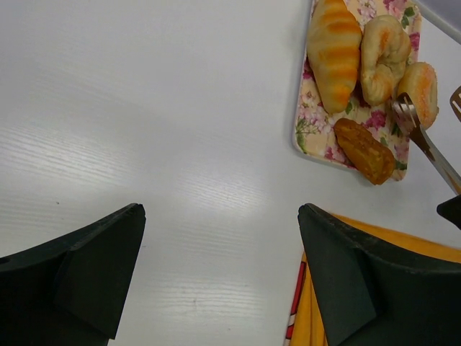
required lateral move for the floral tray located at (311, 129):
right
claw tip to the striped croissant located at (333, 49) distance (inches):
11
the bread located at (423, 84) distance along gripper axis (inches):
10
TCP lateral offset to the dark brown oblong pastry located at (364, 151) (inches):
right: 7
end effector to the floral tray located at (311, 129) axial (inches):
8
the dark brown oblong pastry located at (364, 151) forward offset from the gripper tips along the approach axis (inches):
7
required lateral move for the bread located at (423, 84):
right
